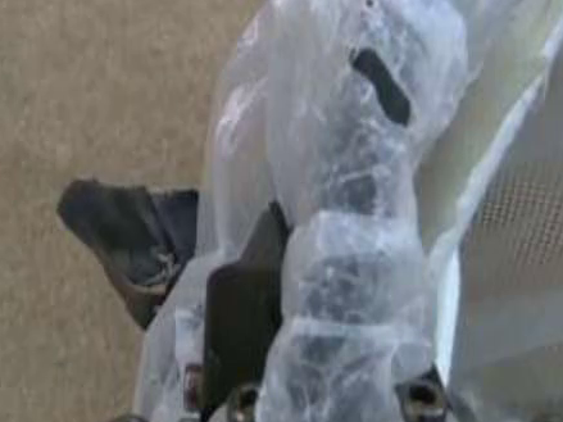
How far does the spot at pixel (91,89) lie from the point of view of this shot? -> 40.5 centimetres
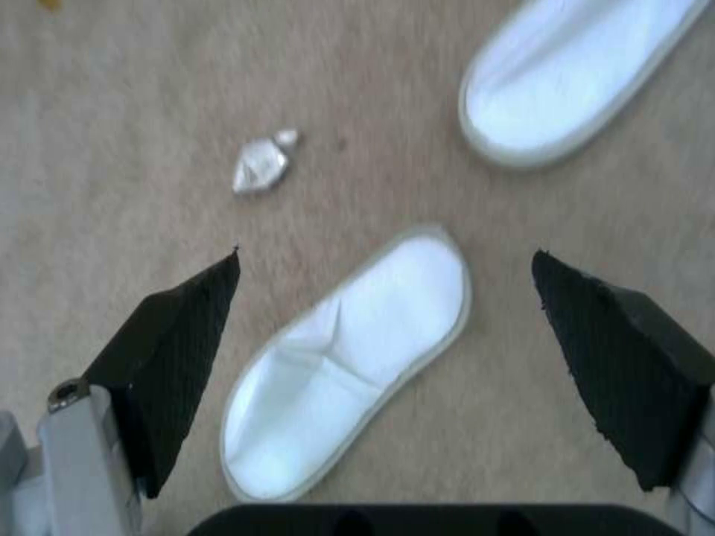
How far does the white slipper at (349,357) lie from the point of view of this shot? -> 30.5 centimetres
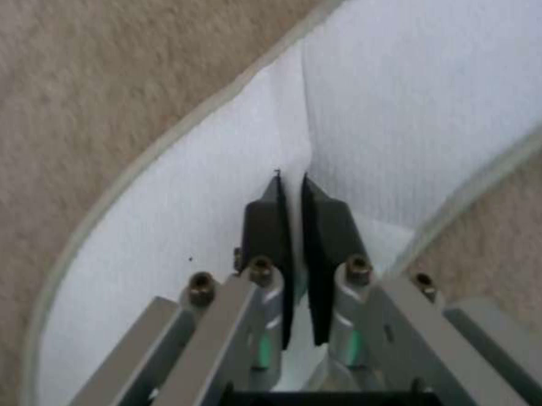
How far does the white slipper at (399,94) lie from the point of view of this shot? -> 12.9 centimetres
